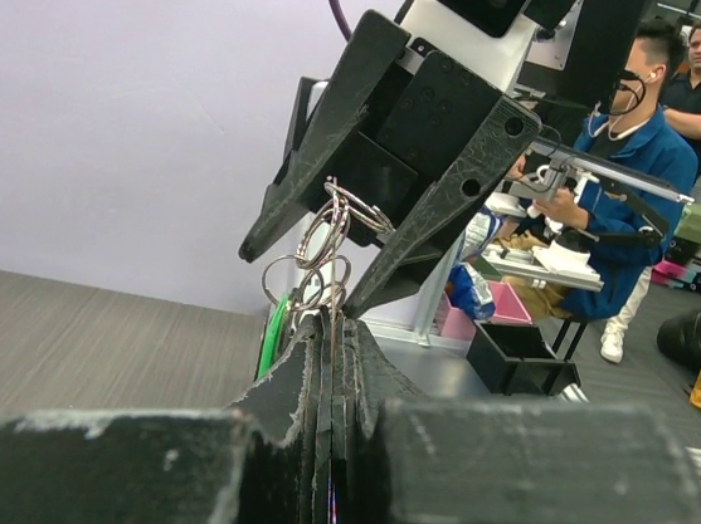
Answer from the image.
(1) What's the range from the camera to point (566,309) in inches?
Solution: 59.8
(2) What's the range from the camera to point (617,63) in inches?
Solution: 31.4
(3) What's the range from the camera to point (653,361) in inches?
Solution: 117.4
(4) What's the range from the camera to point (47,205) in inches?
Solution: 32.5
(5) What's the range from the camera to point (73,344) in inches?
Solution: 28.0
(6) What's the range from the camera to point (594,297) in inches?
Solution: 58.7
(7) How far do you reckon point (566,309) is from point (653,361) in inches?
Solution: 76.0
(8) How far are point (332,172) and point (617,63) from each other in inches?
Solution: 30.2
